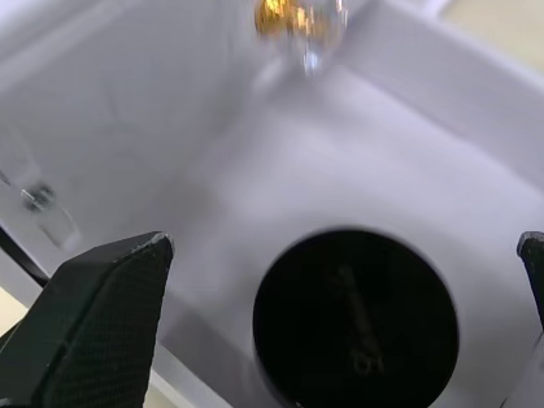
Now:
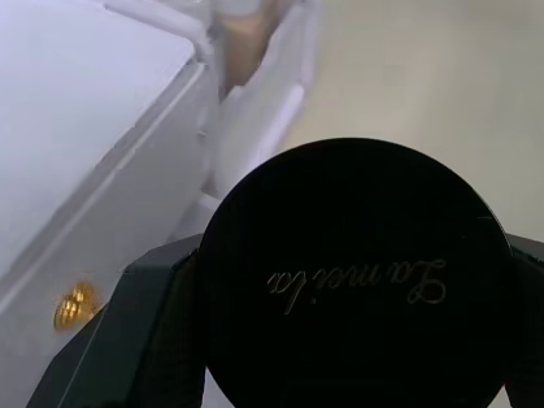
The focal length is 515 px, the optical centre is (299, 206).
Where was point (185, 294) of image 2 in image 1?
on the gripper
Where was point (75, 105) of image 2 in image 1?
out of view
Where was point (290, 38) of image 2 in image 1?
out of view
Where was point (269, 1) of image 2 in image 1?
out of view
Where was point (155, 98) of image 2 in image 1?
out of view
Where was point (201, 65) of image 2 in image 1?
out of view
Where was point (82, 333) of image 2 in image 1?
on the gripper
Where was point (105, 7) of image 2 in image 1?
out of view
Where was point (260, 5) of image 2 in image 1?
out of view
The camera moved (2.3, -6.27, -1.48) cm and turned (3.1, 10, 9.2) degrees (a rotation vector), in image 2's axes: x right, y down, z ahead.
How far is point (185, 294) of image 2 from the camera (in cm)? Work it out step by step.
In image 1: it moves with the camera, so can't triangulate
Depth ≈ 7.6 cm
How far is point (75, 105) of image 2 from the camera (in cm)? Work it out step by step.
In image 1: out of view, so can't triangulate
Depth ≈ 13.4 cm
